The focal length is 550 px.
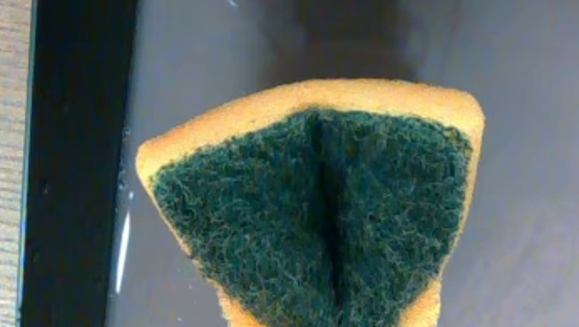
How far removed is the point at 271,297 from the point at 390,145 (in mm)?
30

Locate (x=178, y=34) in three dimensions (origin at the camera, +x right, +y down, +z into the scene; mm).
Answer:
(-31, -36, 154)

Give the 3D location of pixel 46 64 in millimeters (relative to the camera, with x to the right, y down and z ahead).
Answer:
(-53, -22, 123)

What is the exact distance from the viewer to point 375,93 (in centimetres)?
8.8

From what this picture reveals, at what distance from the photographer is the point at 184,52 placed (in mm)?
156

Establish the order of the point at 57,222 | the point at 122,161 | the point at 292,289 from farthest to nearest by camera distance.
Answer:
1. the point at 122,161
2. the point at 57,222
3. the point at 292,289

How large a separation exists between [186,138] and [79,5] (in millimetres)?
60

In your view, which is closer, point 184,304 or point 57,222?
point 57,222

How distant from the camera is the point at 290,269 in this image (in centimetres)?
8.5

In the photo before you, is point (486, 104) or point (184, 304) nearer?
point (486, 104)

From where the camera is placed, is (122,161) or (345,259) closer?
(345,259)

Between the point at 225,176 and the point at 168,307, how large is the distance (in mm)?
106

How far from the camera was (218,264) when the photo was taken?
0.287 ft

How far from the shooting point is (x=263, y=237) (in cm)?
8.6

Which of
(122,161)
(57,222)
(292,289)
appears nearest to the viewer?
(292,289)

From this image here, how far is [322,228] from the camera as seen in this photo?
0.088 meters

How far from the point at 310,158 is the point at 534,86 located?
0.093 metres

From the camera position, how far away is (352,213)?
86mm

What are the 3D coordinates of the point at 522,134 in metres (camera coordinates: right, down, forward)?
(0.068, -0.008, 0.153)

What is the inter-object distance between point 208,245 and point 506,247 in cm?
11.0

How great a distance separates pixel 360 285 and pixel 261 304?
0.051ft

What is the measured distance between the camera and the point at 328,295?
85 millimetres

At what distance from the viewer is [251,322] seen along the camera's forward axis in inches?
3.49
